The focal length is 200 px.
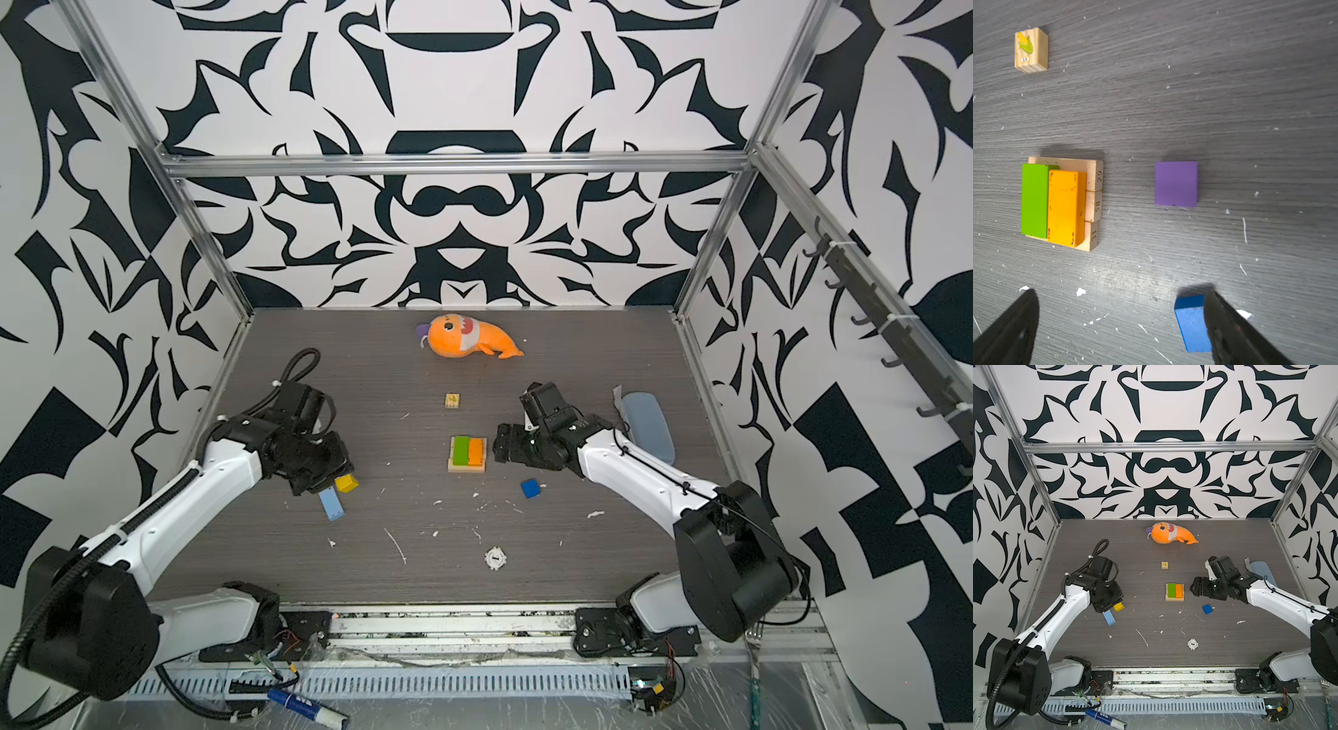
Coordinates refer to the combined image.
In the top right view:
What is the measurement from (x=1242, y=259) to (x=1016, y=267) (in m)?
0.226

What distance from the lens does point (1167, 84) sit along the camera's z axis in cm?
16.4

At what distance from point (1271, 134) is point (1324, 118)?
2.8 centimetres

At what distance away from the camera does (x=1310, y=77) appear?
14.6cm

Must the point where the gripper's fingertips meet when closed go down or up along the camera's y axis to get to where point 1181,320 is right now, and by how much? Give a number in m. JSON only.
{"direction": "down", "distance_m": 0.043}

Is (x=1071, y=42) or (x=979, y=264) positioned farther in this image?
(x=979, y=264)

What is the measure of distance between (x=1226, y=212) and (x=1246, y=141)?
4.9 cm

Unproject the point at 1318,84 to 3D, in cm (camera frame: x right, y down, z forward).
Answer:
(9.7, -5.6, 14.5)

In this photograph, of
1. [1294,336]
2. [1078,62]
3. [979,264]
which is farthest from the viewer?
[979,264]

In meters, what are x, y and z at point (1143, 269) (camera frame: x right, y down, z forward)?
(-0.011, 0.069, 0.174)

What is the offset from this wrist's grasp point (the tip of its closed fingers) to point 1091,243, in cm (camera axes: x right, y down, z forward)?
(-4.0, -0.1, 7.9)

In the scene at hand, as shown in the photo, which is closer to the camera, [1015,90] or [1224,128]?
[1224,128]

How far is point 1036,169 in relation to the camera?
0.161 m

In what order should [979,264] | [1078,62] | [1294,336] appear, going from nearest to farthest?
[1294,336] → [1078,62] → [979,264]

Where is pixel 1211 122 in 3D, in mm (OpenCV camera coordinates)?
(39, -41, 158)

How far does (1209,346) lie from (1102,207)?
0.411ft

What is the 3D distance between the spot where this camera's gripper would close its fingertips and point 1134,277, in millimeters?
88

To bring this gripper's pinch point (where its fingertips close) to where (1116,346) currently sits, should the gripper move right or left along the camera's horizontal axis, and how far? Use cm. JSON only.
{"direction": "left", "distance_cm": 1.9}

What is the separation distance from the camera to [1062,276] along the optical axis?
7.62 inches

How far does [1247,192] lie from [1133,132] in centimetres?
9.5

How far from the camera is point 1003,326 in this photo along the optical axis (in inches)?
2.42

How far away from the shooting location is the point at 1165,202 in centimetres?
15.3

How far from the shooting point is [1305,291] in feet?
0.494

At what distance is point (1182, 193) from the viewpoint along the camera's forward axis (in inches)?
5.90

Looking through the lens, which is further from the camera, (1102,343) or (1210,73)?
(1102,343)

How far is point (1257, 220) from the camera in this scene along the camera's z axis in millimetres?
155

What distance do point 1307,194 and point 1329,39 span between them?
0.088m
